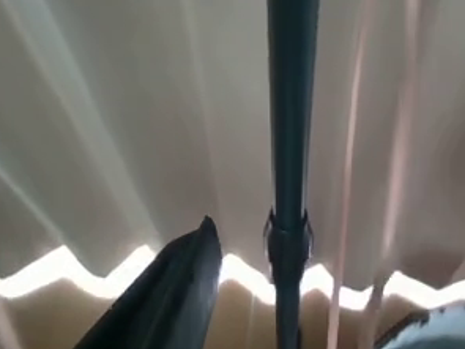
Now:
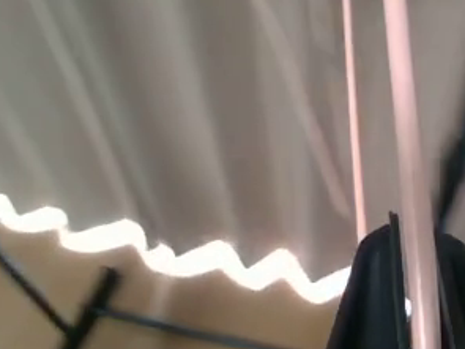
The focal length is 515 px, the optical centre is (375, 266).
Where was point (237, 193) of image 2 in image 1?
[55, 201]
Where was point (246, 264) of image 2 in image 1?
[96, 271]
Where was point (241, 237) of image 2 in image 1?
[81, 243]
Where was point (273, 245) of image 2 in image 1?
[124, 246]
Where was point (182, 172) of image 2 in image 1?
out of view
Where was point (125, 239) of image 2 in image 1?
out of view
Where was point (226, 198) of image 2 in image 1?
[43, 207]
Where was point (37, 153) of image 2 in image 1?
out of view
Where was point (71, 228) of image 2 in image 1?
out of view
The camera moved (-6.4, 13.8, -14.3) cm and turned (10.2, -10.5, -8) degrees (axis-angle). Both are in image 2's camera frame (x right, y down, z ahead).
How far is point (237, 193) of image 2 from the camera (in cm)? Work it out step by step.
In image 1: (55, 201)
Lens distortion: small
With the camera's turn undone = (55, 201) rotated by (-10.2, 10.5, 8) degrees = (181, 261)
Shift in y = 261 - 193 = 68 px
Pixels from centre = 261 - 266 = -5 px
Depth = (focal length * move down - pixels from centre * move ahead) / shift = (515 * 13.8 - (-5) * (-14.3)) / 68 = (7107 - 71.5) / 68 = 7035.5 / 68 = 103.5 cm
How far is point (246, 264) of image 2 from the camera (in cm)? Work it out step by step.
In image 1: (96, 271)
Lens distortion: small
With the camera's turn undone = (96, 271) rotated by (-10.2, 10.5, 8) degrees = (202, 329)
Shift in y = 329 - 264 = 65 px
Pixels from centre = 329 - 266 = 63 px
Depth = (focal length * move down - pixels from centre * move ahead) / shift = (515 * 13.8 - 63 * (-14.3)) / 65 = (7107 - (-900.9)) / 65 = 8007.9 / 65 = 123.2 cm
